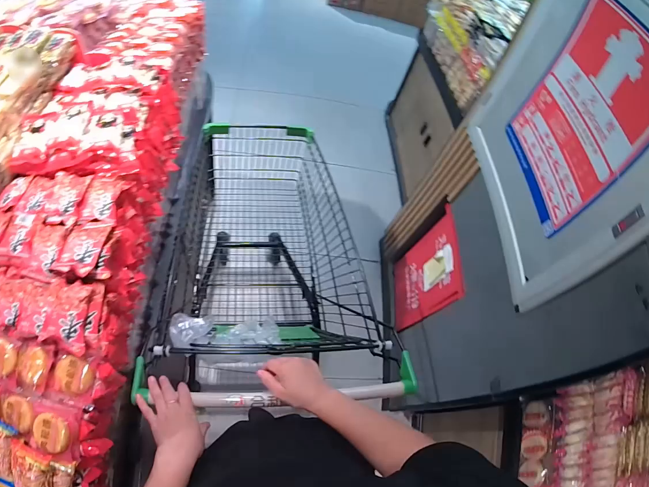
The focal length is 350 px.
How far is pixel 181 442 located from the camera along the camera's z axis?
44.1 cm

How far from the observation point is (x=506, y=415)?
0.94 meters

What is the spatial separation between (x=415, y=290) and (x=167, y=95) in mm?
1184

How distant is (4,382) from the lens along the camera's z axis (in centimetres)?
29.8

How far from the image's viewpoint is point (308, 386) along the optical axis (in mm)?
539

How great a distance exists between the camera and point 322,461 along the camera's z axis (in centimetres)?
50.6

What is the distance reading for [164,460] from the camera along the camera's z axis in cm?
40.7

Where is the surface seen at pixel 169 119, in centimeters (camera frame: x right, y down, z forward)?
(-33.0, -27.9, 68.6)

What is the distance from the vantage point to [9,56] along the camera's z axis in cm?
39.6

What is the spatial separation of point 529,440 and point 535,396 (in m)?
0.14

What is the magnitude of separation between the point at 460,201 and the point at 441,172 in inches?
7.10

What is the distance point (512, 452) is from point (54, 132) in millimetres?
1424

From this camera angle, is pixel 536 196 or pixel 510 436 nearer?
pixel 536 196

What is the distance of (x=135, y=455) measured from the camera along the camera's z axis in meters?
0.63

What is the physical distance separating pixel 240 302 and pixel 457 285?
31.54 inches

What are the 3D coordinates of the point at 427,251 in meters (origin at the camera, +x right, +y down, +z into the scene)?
(0.426, 0.032, 1.410)

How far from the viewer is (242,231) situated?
59.39 inches

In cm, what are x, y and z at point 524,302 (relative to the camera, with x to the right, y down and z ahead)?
(50.7, 13.9, 76.9)

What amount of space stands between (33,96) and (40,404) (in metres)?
0.57
